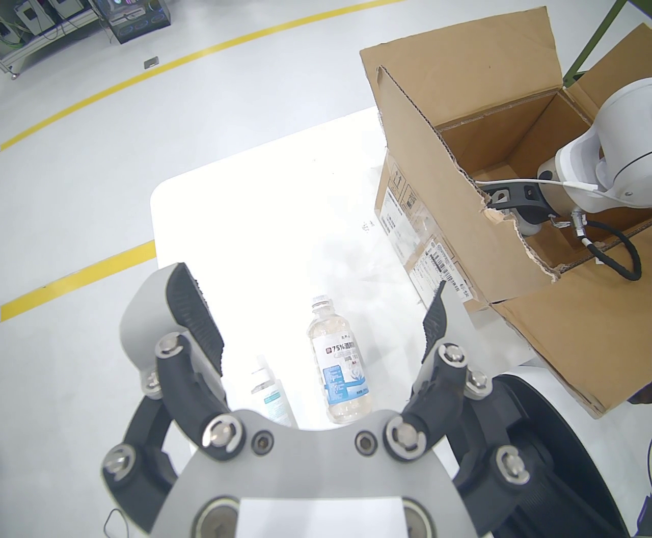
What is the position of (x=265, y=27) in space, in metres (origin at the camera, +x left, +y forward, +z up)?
(0.421, 1.877, 2.009)

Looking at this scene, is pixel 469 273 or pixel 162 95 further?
pixel 162 95

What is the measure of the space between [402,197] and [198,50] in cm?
252.6

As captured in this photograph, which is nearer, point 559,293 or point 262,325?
point 559,293

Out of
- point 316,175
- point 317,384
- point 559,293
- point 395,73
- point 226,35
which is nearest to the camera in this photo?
point 559,293

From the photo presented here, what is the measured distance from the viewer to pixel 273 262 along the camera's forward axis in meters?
0.457

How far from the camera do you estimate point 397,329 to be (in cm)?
40.2

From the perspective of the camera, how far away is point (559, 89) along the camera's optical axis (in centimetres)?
33.1

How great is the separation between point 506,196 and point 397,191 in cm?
12.8

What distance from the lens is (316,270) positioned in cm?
44.5

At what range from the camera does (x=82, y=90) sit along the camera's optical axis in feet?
5.977

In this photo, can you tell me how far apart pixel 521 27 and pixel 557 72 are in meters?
0.087

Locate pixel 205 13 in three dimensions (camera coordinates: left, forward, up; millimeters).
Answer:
(1045, 2081, 2426)

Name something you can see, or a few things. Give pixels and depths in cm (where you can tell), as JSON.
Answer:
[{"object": "clear bottle", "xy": [339, 363]}, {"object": "open cardboard box", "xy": [459, 101], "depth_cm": 31.8}, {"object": "black cable", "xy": [637, 262]}, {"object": "small white bottle", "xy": [269, 394], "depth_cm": 35.4}]

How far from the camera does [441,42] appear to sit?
0.302 m

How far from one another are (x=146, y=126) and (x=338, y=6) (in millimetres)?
1857

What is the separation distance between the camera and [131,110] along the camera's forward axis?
1.653 m

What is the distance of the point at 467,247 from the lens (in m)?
0.236
